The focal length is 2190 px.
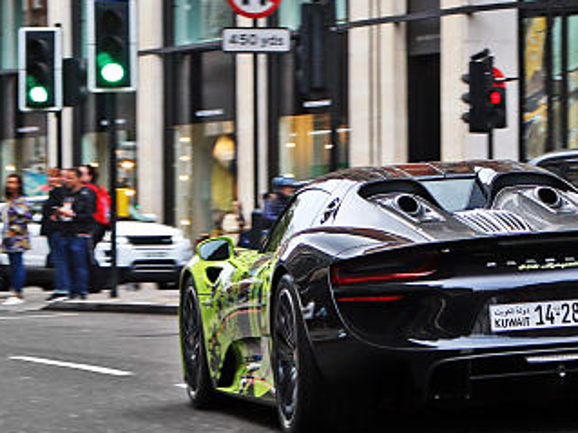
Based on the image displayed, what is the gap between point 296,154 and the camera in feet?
124

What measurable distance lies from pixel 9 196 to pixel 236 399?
1822 centimetres

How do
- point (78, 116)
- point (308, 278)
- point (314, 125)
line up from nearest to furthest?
point (308, 278) → point (314, 125) → point (78, 116)

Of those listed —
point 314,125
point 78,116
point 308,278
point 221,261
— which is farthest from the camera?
point 78,116

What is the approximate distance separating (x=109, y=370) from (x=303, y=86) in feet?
21.6

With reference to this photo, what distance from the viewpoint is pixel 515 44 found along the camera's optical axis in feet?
108

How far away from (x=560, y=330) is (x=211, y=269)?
308cm

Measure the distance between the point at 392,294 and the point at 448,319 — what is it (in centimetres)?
26

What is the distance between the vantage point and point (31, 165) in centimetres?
4700

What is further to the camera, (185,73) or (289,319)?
(185,73)

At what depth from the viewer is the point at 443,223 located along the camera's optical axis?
9.65m

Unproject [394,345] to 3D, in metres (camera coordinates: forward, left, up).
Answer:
(9.25, -0.45, -0.54)

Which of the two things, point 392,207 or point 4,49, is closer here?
point 392,207

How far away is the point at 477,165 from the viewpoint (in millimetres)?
10454

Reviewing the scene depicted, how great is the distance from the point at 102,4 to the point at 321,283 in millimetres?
16841

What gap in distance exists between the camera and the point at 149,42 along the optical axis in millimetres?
42158

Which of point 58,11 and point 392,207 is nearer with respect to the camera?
point 392,207

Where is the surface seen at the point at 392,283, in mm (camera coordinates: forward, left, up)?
(9293, -439, -285)

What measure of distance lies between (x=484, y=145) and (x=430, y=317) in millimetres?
23472

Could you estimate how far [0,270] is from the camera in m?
33.6

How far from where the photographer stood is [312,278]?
31.2 ft

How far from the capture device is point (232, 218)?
115ft

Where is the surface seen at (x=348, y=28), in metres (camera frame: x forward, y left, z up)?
(35.88, -0.98, 3.10)
